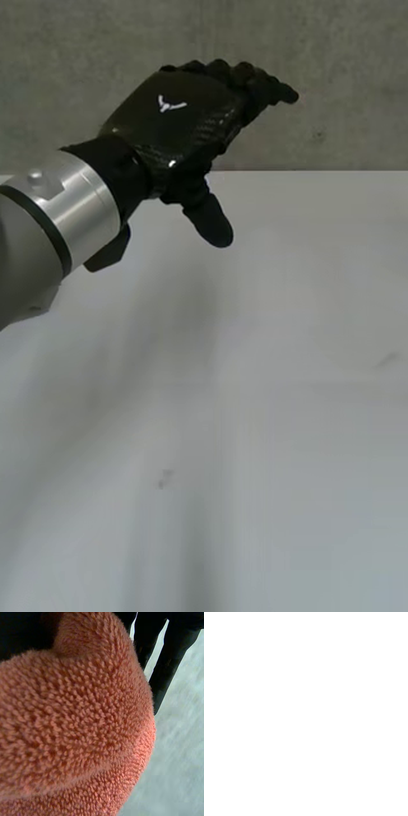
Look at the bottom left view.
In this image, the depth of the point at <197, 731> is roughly 57 centimetres.
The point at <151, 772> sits 50 centimetres from the camera.
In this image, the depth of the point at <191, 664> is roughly 62 centimetres.
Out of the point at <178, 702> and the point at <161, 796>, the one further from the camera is the point at <178, 702>.
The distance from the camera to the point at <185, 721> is 56 centimetres.
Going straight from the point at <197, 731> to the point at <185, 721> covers 5 centimetres.
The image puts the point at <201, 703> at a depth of 59 centimetres.
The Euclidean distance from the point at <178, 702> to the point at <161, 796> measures 30 centimetres.
